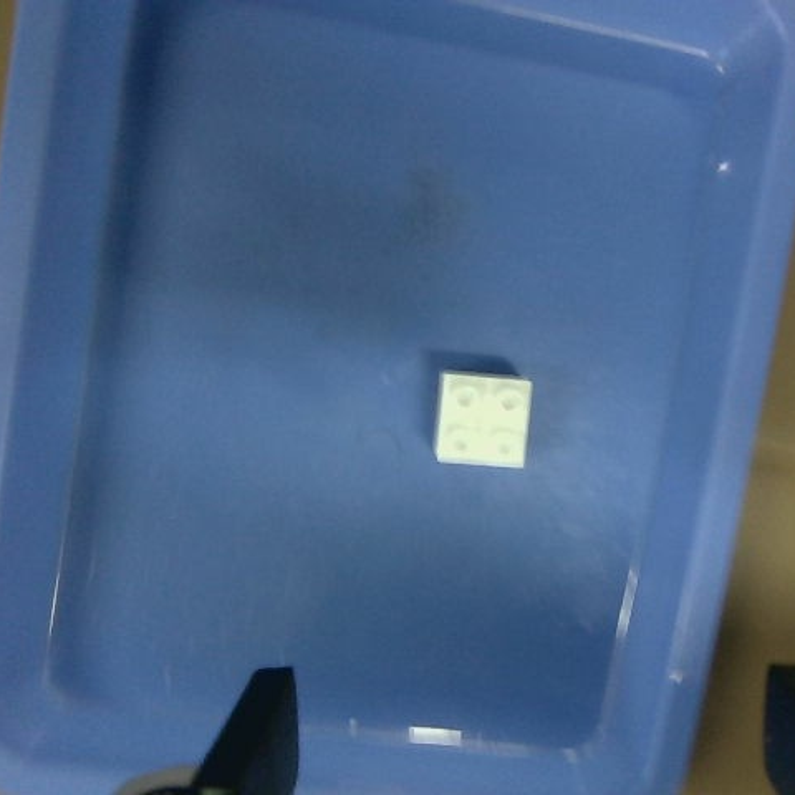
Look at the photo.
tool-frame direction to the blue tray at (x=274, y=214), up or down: up
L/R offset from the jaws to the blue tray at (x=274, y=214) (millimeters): 87 to the left
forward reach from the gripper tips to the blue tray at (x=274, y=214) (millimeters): 134
